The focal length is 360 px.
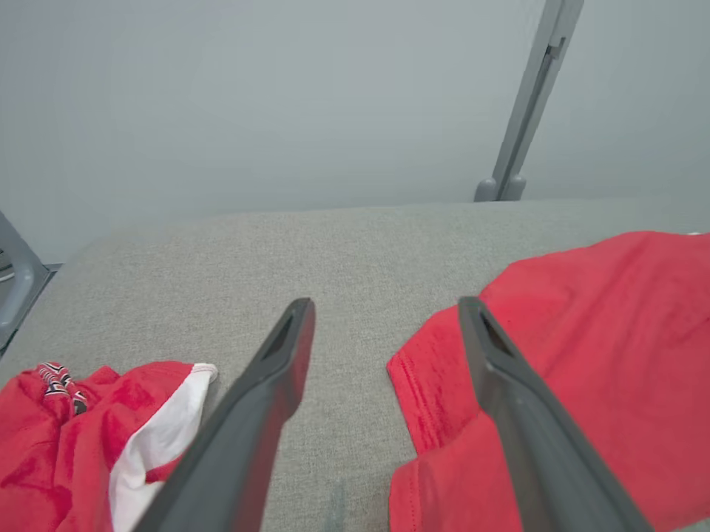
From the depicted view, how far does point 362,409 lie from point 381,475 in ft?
0.147

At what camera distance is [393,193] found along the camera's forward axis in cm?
72.5

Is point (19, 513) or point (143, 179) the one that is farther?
point (143, 179)

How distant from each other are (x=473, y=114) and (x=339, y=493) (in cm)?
62.7

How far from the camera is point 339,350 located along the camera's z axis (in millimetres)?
284

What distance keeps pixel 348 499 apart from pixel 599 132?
31.24 inches

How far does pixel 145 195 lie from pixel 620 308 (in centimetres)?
73.6

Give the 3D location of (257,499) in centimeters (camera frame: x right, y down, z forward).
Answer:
(-1.8, 4.4, 6.7)

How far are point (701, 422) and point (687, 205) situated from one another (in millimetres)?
396

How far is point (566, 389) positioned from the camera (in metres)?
0.220

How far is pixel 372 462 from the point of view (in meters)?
0.224

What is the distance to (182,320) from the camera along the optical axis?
31.6cm

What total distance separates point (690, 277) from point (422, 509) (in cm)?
33.2

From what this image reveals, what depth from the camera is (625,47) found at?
571 mm

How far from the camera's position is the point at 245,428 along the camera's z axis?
6.9 centimetres

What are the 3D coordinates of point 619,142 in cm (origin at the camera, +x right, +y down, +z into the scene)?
(54.5, -25.9, 69.3)

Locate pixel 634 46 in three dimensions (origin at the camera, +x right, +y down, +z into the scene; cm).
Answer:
(47.8, -38.1, 56.8)

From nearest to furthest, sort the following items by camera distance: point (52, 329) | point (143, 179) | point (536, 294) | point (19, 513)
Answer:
point (19, 513)
point (536, 294)
point (52, 329)
point (143, 179)

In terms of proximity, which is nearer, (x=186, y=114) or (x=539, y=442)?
(x=539, y=442)

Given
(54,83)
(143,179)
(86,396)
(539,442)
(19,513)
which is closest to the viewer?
(539,442)

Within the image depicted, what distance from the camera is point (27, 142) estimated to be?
603mm

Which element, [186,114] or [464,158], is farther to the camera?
[464,158]

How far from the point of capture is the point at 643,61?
0.585m
